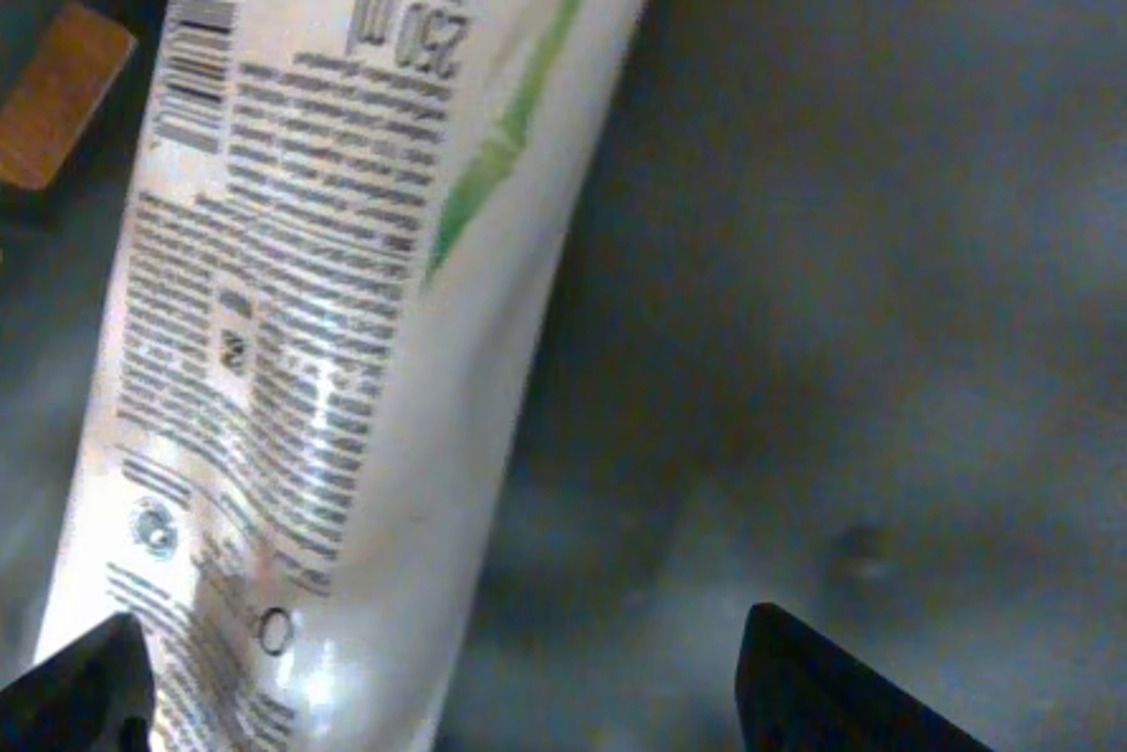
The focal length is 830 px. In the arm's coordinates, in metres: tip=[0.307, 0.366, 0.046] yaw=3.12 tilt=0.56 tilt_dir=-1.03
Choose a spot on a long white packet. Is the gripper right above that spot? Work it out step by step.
Long white packet: pixel (393, 44)
Where the gripper would land: (442, 657)
Gap right in the picture ≈ 0.003 m
Gap up in the picture ≈ 0.062 m
Picture right, in the arm's axes = (cos(yaw), sin(yaw)) = (cos(3.12), sin(3.12)) = (-1.000, 0.022)
Picture up, in the arm's axes = (-sin(yaw), cos(yaw)) = (-0.022, -1.000)
Move = gap right × picture right + gap up × picture up = 0.003 × (-1.000, 0.022) + 0.062 × (-0.022, -1.000) = (-0.004, -0.062) m
New position = tip + move = (0.307, 0.366) + (-0.004, -0.062) = (0.303, 0.304) m
Distance to move = √((-0.004)² + (-0.062)²) = 0.062 m
Lined up (within 0.02 m)? 0.062 ≥ 0.02, so no
